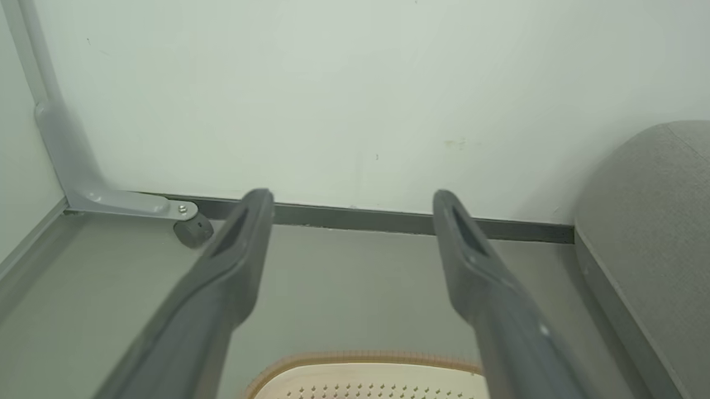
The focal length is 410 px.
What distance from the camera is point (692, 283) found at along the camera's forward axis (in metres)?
0.490

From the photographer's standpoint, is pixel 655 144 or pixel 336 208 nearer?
pixel 655 144

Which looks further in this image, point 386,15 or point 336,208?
point 336,208

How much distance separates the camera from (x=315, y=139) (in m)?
0.673

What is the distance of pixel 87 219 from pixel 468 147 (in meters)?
0.696

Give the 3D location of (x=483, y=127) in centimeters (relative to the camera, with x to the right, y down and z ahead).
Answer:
(21.6, -12.1, 66.9)

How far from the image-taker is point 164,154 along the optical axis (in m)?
0.681

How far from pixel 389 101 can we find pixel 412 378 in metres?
0.402

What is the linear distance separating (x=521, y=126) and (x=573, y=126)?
9.0 centimetres

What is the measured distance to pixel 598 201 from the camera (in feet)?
2.175

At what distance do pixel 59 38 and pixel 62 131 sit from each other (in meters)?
0.139

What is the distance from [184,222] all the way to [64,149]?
0.711 ft

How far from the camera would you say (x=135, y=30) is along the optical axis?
1.821 feet

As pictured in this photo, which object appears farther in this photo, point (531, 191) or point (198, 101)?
point (531, 191)

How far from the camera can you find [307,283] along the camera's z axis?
0.684 meters

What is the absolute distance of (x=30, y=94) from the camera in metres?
0.557

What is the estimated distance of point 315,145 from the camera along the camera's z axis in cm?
68.1

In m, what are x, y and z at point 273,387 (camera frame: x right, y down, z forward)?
(-0.082, 0.191, 0.409)

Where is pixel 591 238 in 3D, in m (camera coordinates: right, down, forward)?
(0.399, 0.065, 0.673)

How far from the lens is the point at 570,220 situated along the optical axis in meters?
0.807

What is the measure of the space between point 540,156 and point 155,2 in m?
0.660
